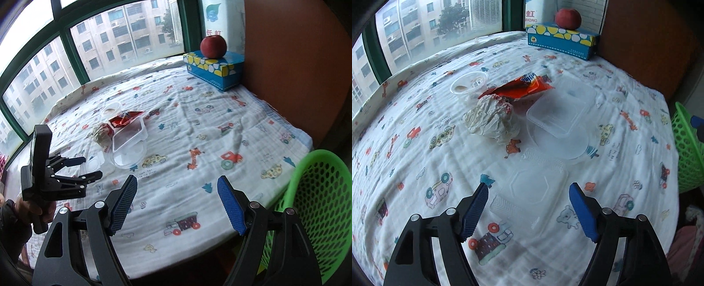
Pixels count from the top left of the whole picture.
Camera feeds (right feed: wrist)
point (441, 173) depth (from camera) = 141 millimetres
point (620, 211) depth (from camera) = 119 millimetres
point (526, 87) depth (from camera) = 161 millimetres
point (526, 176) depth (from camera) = 144 millimetres
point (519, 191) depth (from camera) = 135 millimetres
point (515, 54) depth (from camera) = 323 millimetres
